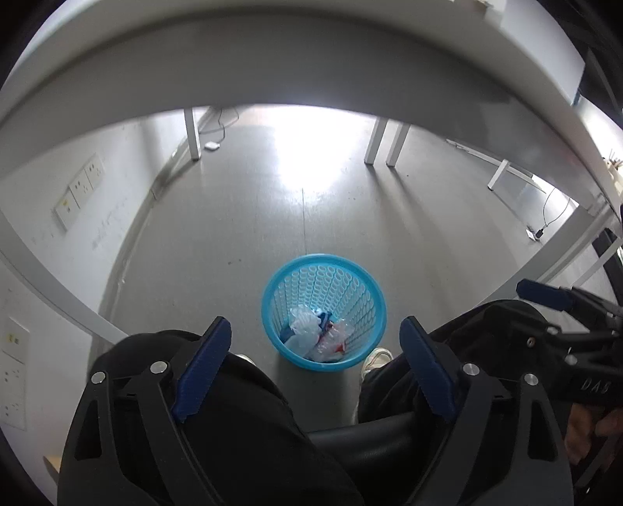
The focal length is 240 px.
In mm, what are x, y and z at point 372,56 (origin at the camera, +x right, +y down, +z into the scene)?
(24, -82, 70)

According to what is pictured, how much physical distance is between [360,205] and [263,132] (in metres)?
0.886

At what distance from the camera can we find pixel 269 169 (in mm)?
1163

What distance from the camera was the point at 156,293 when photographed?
2.253ft

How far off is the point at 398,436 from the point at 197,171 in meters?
1.317

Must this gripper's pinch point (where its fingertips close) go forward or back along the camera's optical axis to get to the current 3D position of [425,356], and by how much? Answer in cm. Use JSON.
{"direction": "back", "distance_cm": 4.6}

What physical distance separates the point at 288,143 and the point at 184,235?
34.39 inches

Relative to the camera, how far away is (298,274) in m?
0.575

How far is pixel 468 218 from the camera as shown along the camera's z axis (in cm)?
120.0

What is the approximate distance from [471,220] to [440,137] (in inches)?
53.40

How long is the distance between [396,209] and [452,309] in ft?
1.793

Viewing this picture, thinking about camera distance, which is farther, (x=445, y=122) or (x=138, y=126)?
(x=138, y=126)

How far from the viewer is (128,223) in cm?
73.0

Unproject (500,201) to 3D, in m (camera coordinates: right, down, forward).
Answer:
(1.502, -0.452, 1.462)

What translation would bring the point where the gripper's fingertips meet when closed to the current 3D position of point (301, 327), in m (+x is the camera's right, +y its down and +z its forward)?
(-0.033, 0.138, 0.448)

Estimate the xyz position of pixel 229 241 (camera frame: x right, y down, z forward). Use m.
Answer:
(-0.322, -0.063, 0.863)

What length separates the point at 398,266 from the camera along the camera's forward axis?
900 mm

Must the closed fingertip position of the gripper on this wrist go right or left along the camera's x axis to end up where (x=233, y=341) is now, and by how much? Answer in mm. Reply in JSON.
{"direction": "left", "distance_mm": 239}

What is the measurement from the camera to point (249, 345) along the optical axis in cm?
64.8

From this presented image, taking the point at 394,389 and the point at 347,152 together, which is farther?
the point at 347,152

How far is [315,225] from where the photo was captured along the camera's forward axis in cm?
96.8

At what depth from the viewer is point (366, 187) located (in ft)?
3.883

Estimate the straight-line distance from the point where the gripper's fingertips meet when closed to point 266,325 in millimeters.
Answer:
348

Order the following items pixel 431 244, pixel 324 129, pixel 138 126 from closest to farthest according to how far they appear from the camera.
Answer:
pixel 138 126, pixel 431 244, pixel 324 129

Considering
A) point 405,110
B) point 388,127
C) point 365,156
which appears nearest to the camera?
point 405,110

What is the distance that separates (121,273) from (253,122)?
1.374 metres
